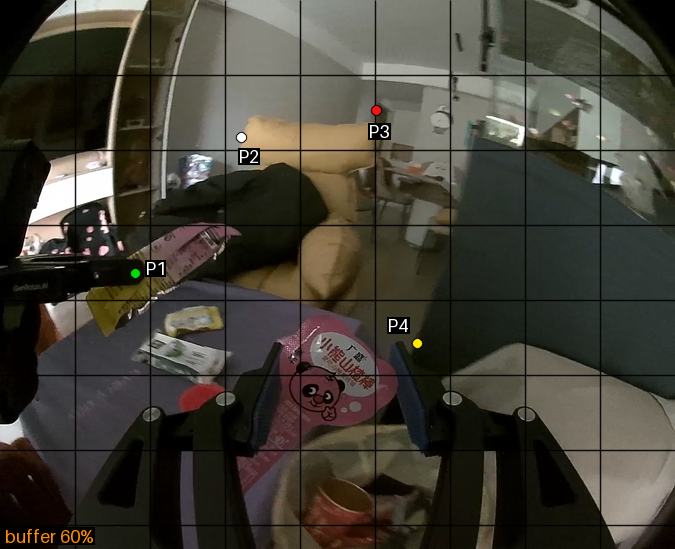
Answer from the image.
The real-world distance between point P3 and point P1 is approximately 534 cm.
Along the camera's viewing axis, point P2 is 219 cm out.
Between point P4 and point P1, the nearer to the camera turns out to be point P1.
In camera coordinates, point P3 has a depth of 420 cm.
